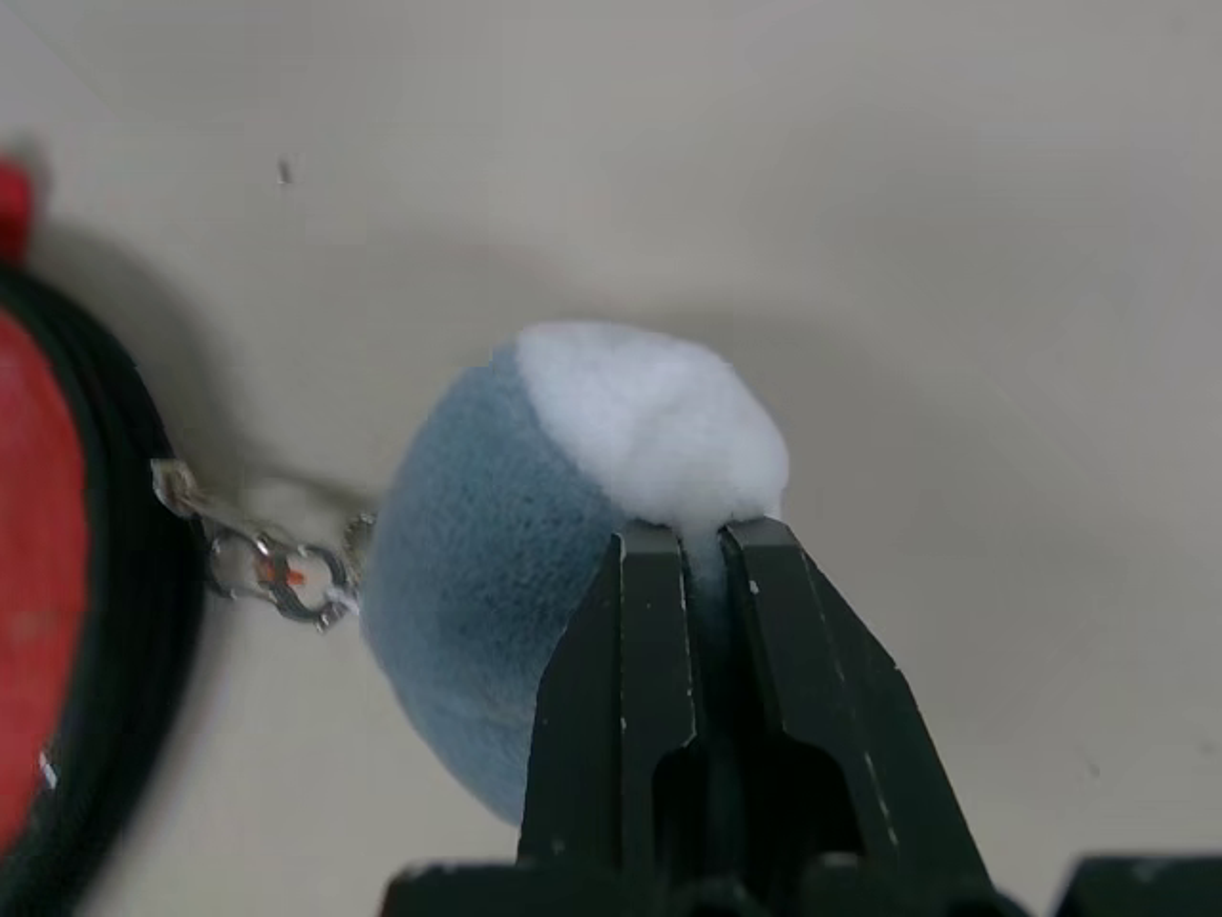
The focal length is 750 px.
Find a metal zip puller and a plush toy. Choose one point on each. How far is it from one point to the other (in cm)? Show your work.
Metal zip puller: at (277, 583), depth ≈ 15.7 cm
Plush toy: at (592, 428), depth ≈ 10.0 cm
Difference across the image ≈ 7.4 cm
Depth difference = 15.7 − 10.0 = 5.7 cm
Total distance = √(difference across the image² + depth difference²) = √(7.4² + 5.7²) = 9.3 cm
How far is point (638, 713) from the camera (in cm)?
6.3
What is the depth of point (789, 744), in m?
0.06
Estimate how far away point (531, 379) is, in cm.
10.6
